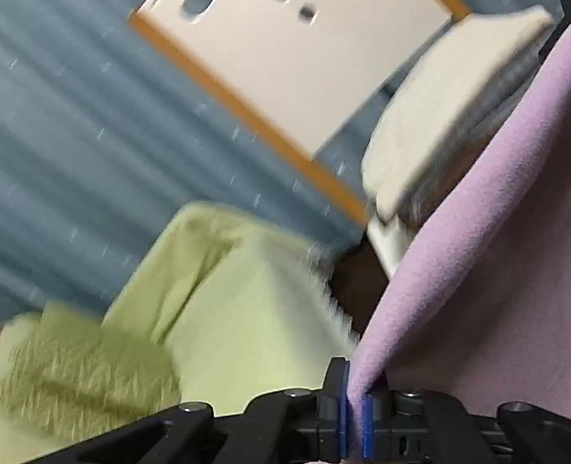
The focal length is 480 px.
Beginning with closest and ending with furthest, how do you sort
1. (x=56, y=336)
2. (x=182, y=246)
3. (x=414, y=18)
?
(x=414, y=18) < (x=56, y=336) < (x=182, y=246)

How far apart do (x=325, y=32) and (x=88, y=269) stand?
1116 mm

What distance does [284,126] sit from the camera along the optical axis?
828 mm

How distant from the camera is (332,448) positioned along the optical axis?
3.90 inches

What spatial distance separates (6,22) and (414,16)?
1269 mm

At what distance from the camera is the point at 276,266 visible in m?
1.14

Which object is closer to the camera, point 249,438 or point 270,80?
point 249,438

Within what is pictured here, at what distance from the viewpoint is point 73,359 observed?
2.983 feet

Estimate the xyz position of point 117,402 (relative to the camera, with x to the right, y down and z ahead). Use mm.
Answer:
(-364, 347, 924)

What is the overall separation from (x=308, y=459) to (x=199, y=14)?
2.536 ft

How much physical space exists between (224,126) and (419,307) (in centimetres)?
133.4

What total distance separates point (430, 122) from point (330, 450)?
44.1cm

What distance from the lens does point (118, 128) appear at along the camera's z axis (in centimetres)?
136.2

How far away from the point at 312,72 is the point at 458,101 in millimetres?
393

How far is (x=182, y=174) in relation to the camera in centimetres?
142.9

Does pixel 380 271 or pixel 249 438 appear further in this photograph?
pixel 380 271

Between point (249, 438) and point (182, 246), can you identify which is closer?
point (249, 438)

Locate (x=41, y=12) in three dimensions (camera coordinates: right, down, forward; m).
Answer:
(-0.784, -0.682, 1.244)

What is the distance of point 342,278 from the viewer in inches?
61.23

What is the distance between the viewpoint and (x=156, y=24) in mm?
720

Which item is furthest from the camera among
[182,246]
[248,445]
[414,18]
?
[182,246]

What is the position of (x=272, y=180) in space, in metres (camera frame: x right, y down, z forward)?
(-0.040, -0.160, 1.474)

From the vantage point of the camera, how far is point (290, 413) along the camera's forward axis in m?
0.10
